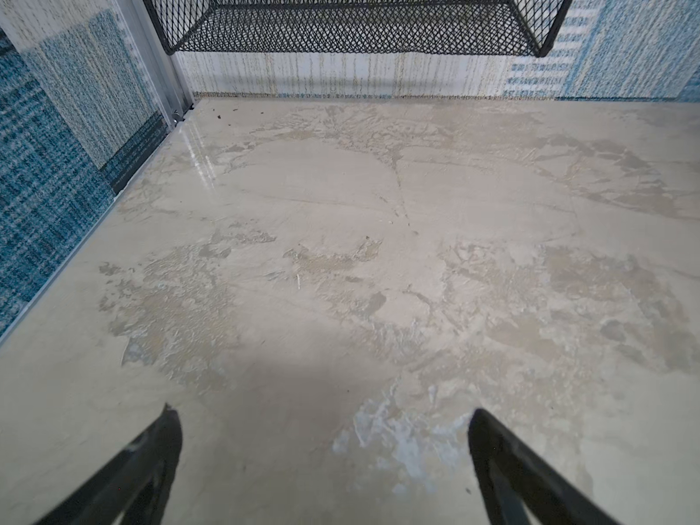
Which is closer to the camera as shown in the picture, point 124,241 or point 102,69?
point 124,241

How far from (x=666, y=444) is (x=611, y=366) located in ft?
0.12

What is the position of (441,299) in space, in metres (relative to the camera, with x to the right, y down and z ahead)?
(0.059, 0.022, 0.201)

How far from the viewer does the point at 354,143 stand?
309 millimetres

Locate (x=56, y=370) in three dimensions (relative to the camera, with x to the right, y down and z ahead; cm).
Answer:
(-17.9, 6.2, 16.5)

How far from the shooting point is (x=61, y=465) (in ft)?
0.46

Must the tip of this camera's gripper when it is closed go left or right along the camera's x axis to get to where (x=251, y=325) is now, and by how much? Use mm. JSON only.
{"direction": "left", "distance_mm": 55}

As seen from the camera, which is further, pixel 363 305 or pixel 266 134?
pixel 266 134

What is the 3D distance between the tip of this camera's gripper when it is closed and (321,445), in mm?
67

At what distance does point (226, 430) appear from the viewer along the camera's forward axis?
0.499 ft

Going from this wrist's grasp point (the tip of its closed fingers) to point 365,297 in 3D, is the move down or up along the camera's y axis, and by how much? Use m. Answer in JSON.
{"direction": "up", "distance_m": 0.026}

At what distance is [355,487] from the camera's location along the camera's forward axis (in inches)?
5.57

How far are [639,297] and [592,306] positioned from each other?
33mm

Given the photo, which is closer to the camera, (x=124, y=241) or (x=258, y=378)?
(x=258, y=378)

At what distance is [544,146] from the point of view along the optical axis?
1.001ft

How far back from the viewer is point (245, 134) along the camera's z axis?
1.051 feet

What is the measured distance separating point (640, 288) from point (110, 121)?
0.51 m

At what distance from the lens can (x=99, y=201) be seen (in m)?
0.31

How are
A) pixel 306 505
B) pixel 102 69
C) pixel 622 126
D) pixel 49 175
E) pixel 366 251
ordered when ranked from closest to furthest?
pixel 306 505 < pixel 366 251 < pixel 49 175 < pixel 102 69 < pixel 622 126

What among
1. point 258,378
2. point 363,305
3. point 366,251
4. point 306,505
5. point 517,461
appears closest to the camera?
point 517,461

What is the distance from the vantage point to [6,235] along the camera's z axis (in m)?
0.22

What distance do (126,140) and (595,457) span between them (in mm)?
491

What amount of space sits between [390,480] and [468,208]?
0.633ft

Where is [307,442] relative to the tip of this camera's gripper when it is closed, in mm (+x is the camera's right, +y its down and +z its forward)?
(-13, 37, 56)

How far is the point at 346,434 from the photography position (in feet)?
0.50

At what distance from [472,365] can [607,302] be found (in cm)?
10.2

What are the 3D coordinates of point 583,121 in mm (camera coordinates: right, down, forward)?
(247, -141, 333)
